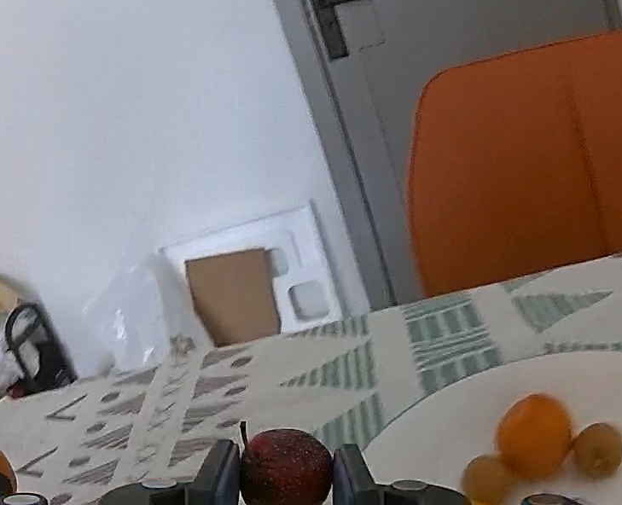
Question: Of the small dark red fruit located at <286, 473> and pixel <194, 275>, is the latter farther from the camera? Answer yes or no.
Answer: yes

Question: Please report the distance between the lens and pixel <392, 258>. A rough figure will do.
Answer: approx. 6 feet

Question: Range to pixel <107, 382>? A rough figure will do.
Answer: approx. 2 feet

Question: Of pixel <584, 273> and pixel <308, 182>, which one is farther from the camera?
Answer: pixel <308, 182>

Question: Need depth of pixel <491, 6> from the camera. A rough figure will do.
Answer: approx. 5 feet

Question: Judging from the image, how far is the small dark red fruit located at <286, 473> from pixel <194, 66>? A rough figure will do.
Answer: approx. 5 feet

